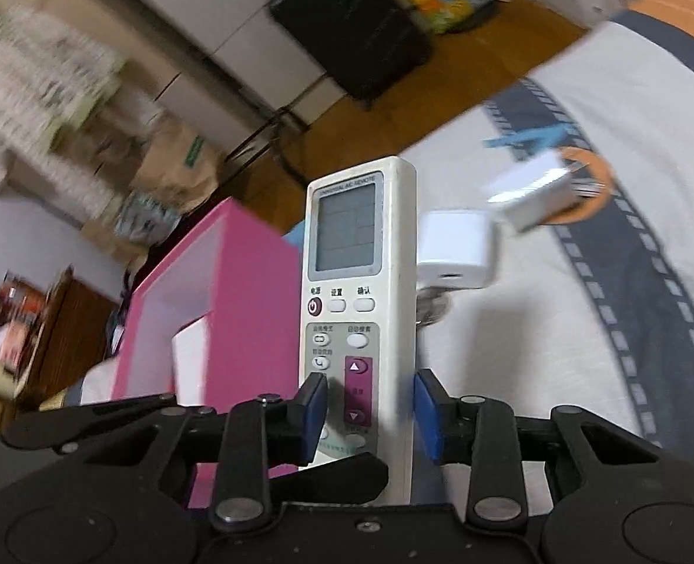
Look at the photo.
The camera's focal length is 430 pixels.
In this photo, of the spot at pixel (323, 196) and the spot at pixel (384, 48), the one closer to the camera is the spot at pixel (323, 196).
The segment joining the spot at pixel (105, 255) and the spot at pixel (323, 196) has a length of 1.94 metres.
Of the spot at pixel (156, 82) and the spot at pixel (34, 130), the one nearer the lens is the spot at pixel (34, 130).
In camera coordinates, the spot at pixel (105, 255) has a depth of 1.77 metres.
